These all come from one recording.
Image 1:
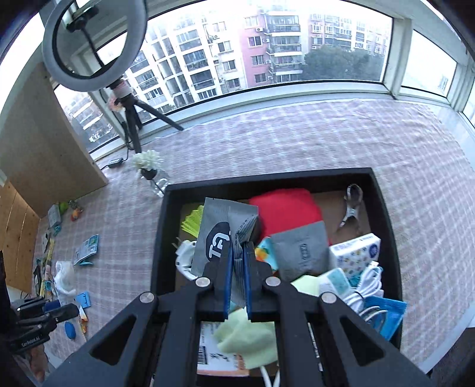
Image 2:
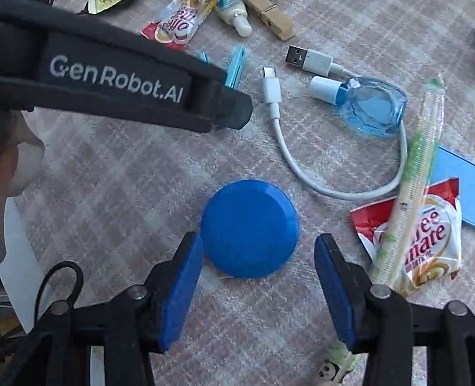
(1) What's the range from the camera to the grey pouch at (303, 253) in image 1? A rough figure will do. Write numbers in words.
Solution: Two hundred four millimetres
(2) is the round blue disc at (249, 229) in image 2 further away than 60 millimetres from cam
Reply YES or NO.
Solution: YES
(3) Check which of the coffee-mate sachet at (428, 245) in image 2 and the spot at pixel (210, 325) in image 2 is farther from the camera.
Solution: The spot at pixel (210, 325) in image 2
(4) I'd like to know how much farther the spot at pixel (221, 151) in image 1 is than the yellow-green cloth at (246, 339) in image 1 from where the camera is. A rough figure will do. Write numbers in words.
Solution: Two hundred twenty-six millimetres
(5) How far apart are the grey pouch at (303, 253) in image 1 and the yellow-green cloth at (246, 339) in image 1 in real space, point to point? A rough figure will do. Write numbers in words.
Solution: One hundred nineteen millimetres
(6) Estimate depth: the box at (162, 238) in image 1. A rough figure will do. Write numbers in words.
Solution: Two hundred fifty-three millimetres
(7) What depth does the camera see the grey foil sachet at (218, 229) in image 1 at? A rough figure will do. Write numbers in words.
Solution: One hundred fifty-two millimetres
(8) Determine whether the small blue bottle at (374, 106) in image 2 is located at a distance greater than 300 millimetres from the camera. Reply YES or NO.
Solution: NO
